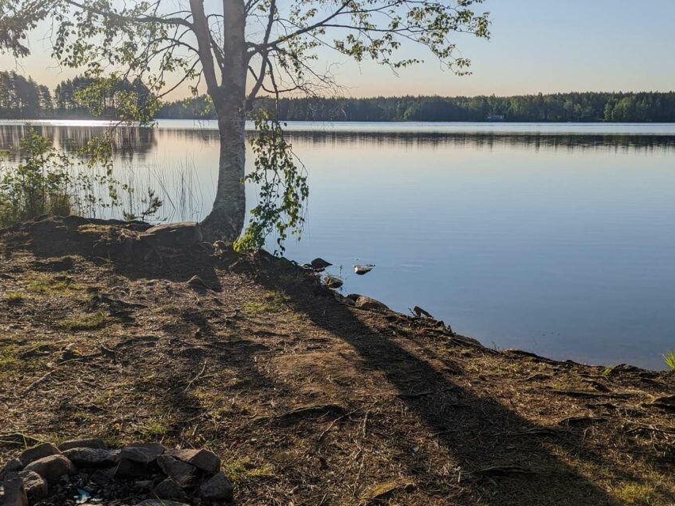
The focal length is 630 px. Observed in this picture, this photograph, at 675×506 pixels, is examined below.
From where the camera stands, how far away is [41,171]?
1501 cm

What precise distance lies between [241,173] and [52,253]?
334cm

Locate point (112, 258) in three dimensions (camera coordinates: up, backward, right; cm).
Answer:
(-8, -981, -344)

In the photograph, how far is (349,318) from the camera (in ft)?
25.4

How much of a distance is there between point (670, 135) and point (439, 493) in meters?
84.3

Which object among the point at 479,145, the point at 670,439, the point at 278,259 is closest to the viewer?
the point at 670,439

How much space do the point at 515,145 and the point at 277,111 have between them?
151 feet

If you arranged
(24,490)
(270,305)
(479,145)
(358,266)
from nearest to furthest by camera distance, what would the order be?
1. (24,490)
2. (270,305)
3. (358,266)
4. (479,145)

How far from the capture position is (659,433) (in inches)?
183

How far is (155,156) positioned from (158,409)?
3277 centimetres

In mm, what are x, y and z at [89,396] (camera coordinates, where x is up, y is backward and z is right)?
(-1144, -5117, -1971)

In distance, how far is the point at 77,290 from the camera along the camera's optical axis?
8.13m

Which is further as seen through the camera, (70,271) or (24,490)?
(70,271)

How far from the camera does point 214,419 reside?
4.80 metres

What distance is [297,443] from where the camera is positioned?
177 inches

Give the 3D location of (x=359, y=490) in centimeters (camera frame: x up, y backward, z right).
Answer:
(-149, -395, 14)

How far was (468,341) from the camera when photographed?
7.48m

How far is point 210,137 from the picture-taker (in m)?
64.0

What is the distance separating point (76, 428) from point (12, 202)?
37.5ft

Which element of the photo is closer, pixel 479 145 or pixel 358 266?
pixel 358 266

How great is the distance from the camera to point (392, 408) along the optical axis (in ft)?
16.6

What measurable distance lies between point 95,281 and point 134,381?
3.56 metres

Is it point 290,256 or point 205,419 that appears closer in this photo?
point 205,419
